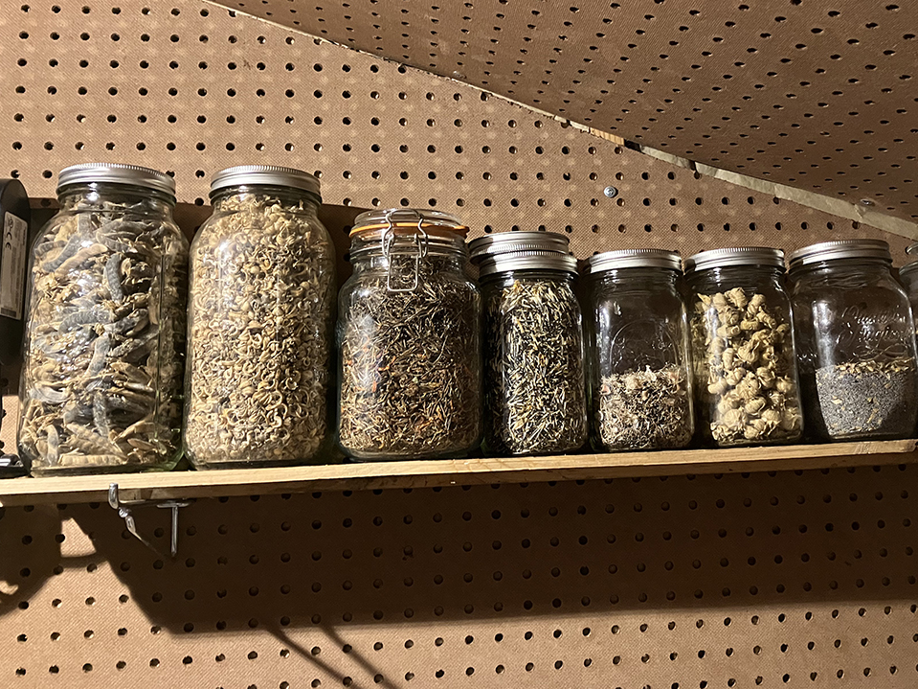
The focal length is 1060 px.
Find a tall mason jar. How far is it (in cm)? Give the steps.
Pixel: (104, 327)
Edge pixels: (93, 471), (119, 166)
Apparent size = √((119 - 93)² + (471 - 166)²) = 306 px
Actual size ≈ 22.3 cm
Depth = focal length × actual size / apparent size = 1060 × 22.3 / 306 = 77.2 cm
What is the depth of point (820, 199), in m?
1.019
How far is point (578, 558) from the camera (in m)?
0.951
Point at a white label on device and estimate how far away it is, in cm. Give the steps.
Pixel: (12, 266)
Edge pixels: (11, 316), (13, 214)
Apparent size = √((13 - 11)² + (316 - 214)²) = 102 px
Actual size ≈ 8.2 cm
Depth = focal length × actual size / apparent size = 1060 × 8.2 / 102 = 85.2 cm
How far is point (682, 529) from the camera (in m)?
0.969
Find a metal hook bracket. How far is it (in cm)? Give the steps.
Pixel: (132, 522)
Edge pixels: (109, 495), (176, 535)
Apparent size = √((176 - 109)² + (535 - 495)²) = 78 px
Actual size ≈ 5.7 cm
Depth = focal length × actual size / apparent size = 1060 × 5.7 / 78 = 77.5 cm
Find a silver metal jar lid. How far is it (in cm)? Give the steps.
Pixel: (116, 176)
Edge pixels: (57, 172), (176, 184)
Apparent size = √((176 - 57)² + (184 - 172)²) = 120 px
Actual size ≈ 9.2 cm
Depth = focal length × actual size / apparent size = 1060 × 9.2 / 120 = 81.3 cm
